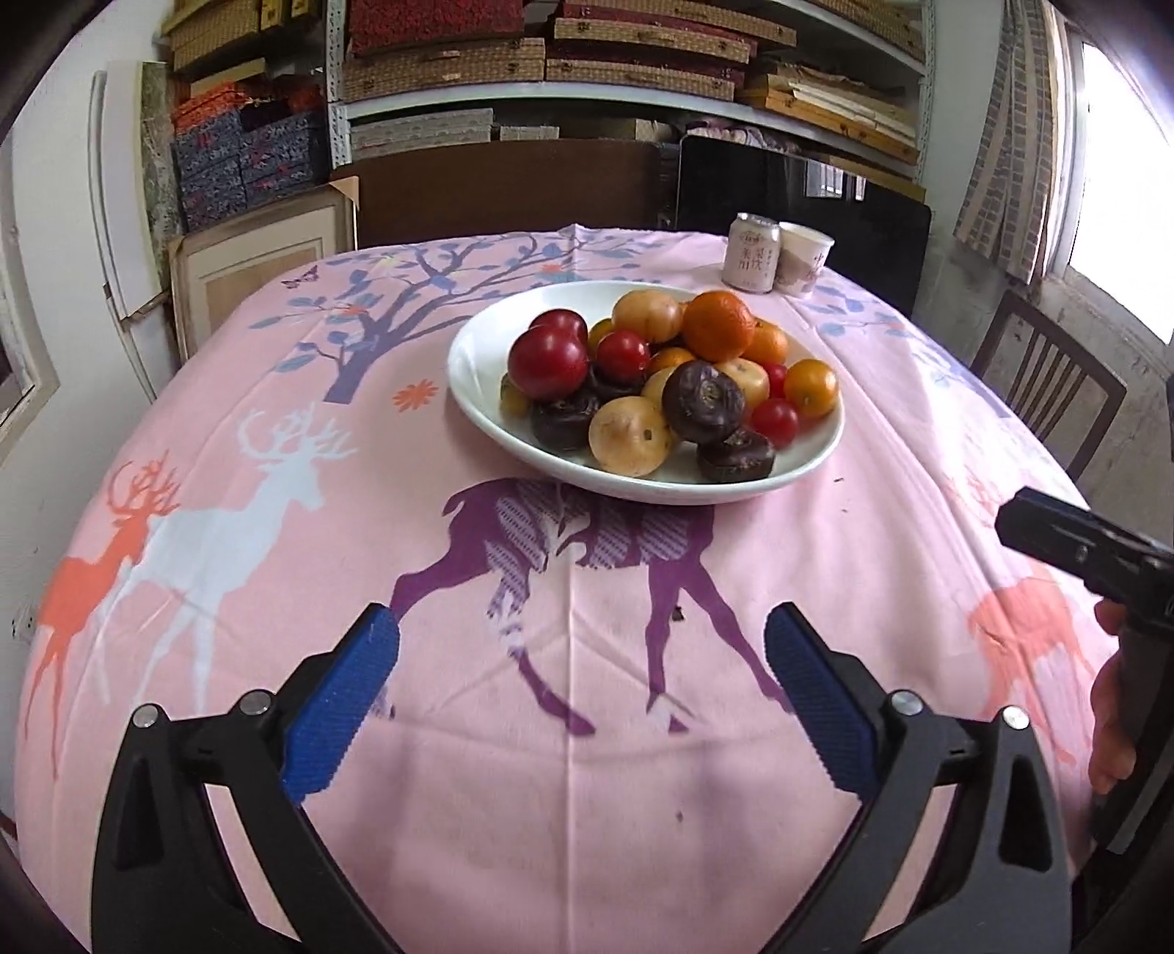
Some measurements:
(1) Can you work out the 3D position of the paper cup relative to the camera? Please use x right, y down, z forward and give the numbers in m.
Solution: (0.268, -0.282, 0.437)
